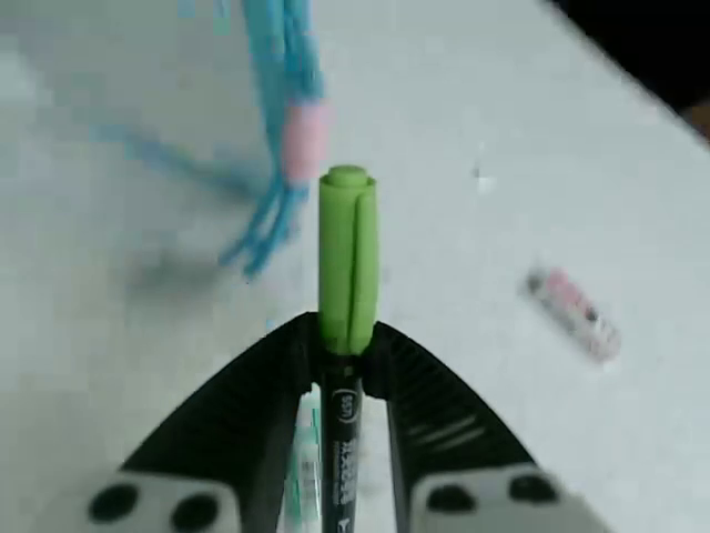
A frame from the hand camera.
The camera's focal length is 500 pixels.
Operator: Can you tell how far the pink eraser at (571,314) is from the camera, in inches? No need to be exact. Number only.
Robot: 12
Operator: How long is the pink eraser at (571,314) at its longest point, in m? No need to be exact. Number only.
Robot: 0.07
